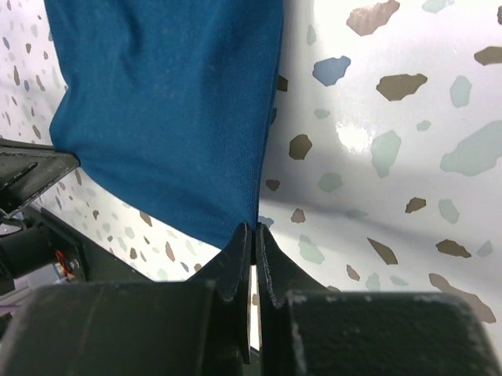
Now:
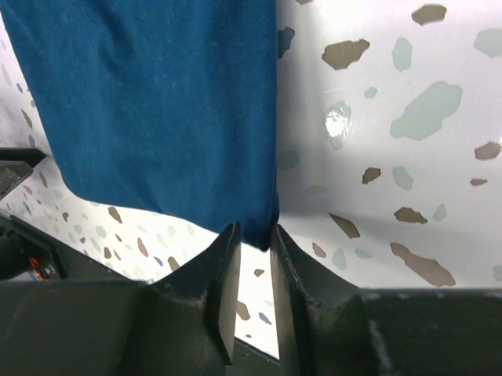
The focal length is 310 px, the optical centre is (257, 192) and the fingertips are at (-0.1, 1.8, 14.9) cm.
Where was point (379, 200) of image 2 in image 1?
[421, 230]
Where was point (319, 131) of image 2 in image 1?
[365, 158]
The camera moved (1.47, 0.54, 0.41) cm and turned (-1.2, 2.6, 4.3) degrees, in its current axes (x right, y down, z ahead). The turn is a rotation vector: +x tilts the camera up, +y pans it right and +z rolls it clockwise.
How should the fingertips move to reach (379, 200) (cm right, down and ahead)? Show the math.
Match in image 1: (421, 230)
Lens distortion: small
With the camera's turn undone = (421, 230) rotated by (1.2, -2.6, -4.3) degrees = (405, 211)
Disparity in x = 405 - 379 = 26 px
Pixels from centre = 405 - 257 = 148 px
Depth = (focal length * move right - pixels from centre * move ahead) / disparity = (310 * 1.47 - 148 * 0.41) / 26 = (455.7 - 60.68) / 26 = 395.02 / 26 = 15.2 cm
Right of the camera = (x - centre x) * depth / focal length = (379 - 257) * 15.2 / 310 = 6.0 cm
Down from the camera = (y - centre y) * depth / focal length = (200 - 192) * 15.2 / 310 = 0.4 cm
Offset = (right, down, depth) - fingertips = (6.0, 0.4, 15.2) - (-0.1, 1.8, 14.9) = (6.1, -1.4, 0.3) cm
Is that point where the fingertips would close? no
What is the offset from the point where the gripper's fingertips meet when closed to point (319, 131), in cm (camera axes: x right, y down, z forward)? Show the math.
Match in image 1: (365, 158)
Lens distortion: small
With the camera's turn undone = (365, 158) rotated by (1.2, -2.6, -4.3) degrees = (347, 145)
Disparity in x = 347 - 319 = 28 px
Pixels from centre = 347 - 257 = 90 px
Depth = (focal length * move right - pixels from centre * move ahead) / disparity = (310 * 1.47 - 90 * 0.41) / 28 = (455.7 - 36.9) / 28 = 418.8 / 28 = 15.0 cm
Right of the camera = (x - centre x) * depth / focal length = (319 - 257) * 15.0 / 310 = 3.0 cm
Down from the camera = (y - centre y) * depth / focal length = (131 - 192) * 15.0 / 310 = -3.0 cm
Offset = (right, down, depth) - fingertips = (3.0, -3.0, 15.0) - (-0.1, 1.8, 14.9) = (3.1, -4.8, 0.1) cm
Is that point where the fingertips would close? no
